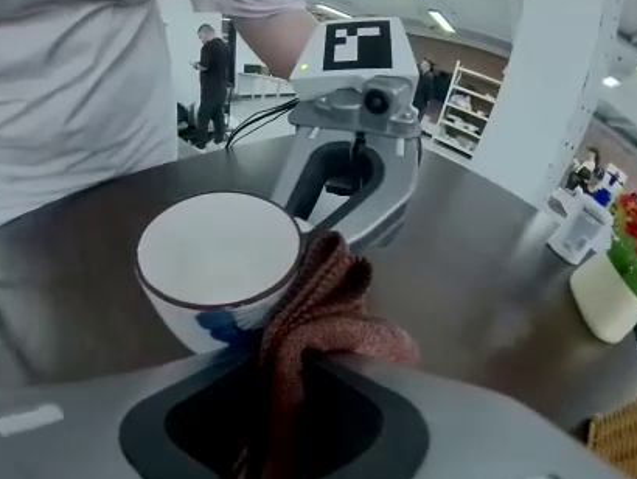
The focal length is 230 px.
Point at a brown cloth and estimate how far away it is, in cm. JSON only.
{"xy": [323, 313], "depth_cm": 9.6}
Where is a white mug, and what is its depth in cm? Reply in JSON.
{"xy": [216, 262], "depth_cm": 8.4}
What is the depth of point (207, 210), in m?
0.104
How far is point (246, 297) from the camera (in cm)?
7.9
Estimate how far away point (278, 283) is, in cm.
9.7
